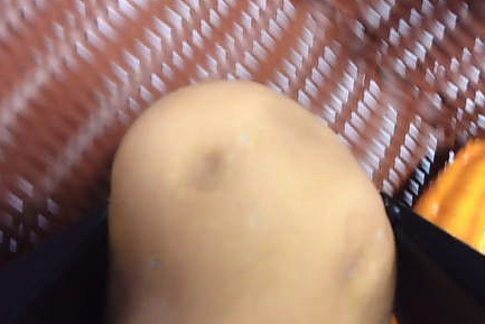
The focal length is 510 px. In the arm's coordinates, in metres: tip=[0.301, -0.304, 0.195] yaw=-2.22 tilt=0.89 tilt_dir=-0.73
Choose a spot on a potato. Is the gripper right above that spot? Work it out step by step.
Potato: pixel (252, 262)
Where the gripper would land: (248, 212)
Gap right in the picture ≈ -0.003 m
Gap up in the picture ≈ -0.022 m
Picture right, in the arm's axes = (cos(yaw), sin(yaw)) = (cos(-2.22), sin(-2.22)) = (-0.605, -0.797)
Picture up, in the arm's axes = (-sin(yaw), cos(yaw)) = (0.797, -0.605)
Move = gap right * picture right + gap up * picture up = -0.003 * (-0.605, -0.797) + (-0.022) * (0.797, -0.605) = (-0.016, 0.016) m
New position = tip + move = (0.301, -0.304) + (-0.016, 0.016) = (0.285, -0.288) m
Distance to move = sqrt((-0.016)^2 + 0.016^2) = 0.023 m
Lined up (within 0.02 m)? 0.023 >= 0.02, so no
